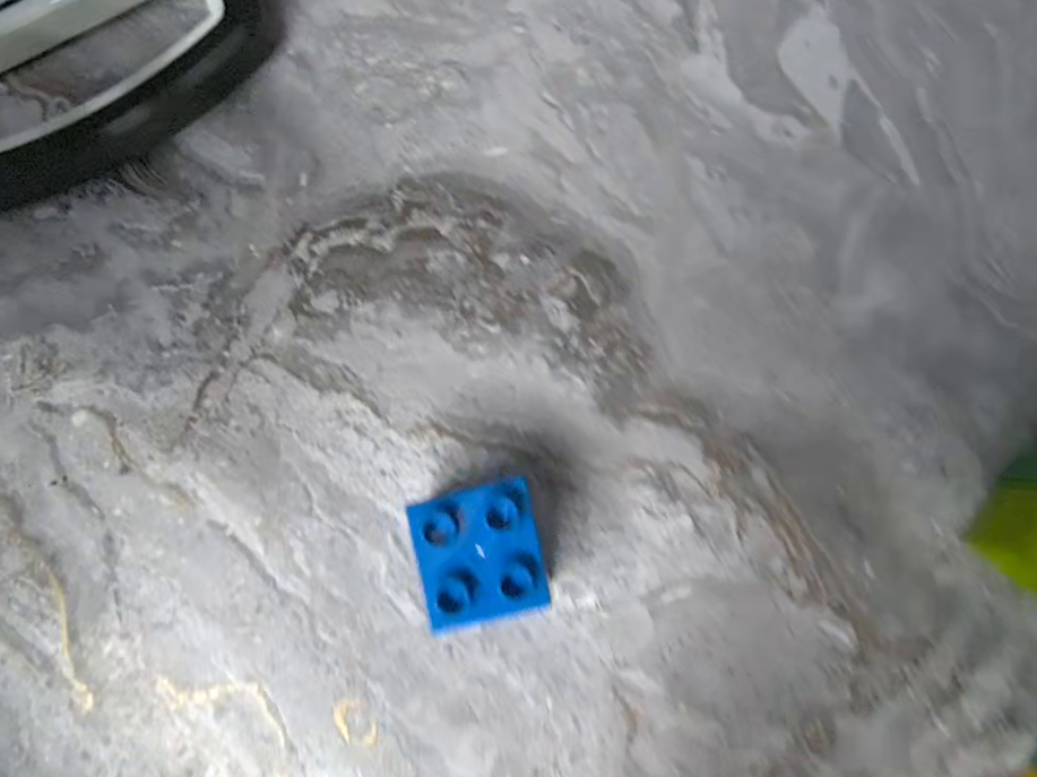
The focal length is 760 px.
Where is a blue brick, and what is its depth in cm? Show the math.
Position in the image: (475, 532)
Opposite edges: (418, 567), (538, 540)
Span in pixels = √((538 - 418)² + (567 - 540)²) = 123 px
Actual span ≈ 3.1 cm
Distance = focal length × actual span / span in pixels = 760 × 3.1 / 123 = 19.2 cm
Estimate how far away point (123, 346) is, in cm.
24.0
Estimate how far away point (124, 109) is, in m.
0.22
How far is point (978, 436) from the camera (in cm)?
22.4
